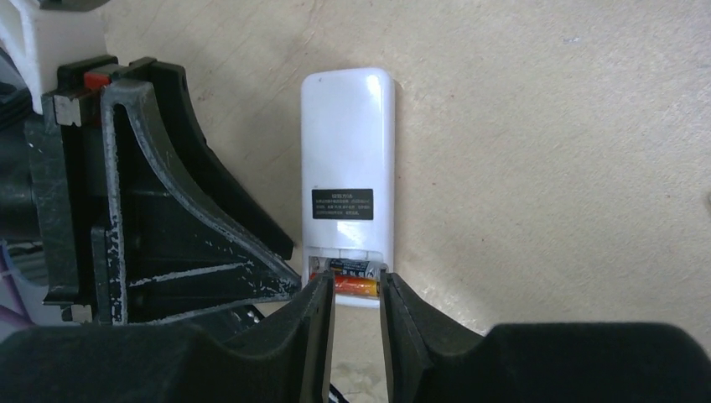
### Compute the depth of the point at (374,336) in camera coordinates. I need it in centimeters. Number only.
22.2

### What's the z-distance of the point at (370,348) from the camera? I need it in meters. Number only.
0.224

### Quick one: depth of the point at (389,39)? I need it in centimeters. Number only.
20.5

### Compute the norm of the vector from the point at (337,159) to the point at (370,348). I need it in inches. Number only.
4.6

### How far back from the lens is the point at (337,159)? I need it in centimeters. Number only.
20.2

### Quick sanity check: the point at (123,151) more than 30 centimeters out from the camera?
no

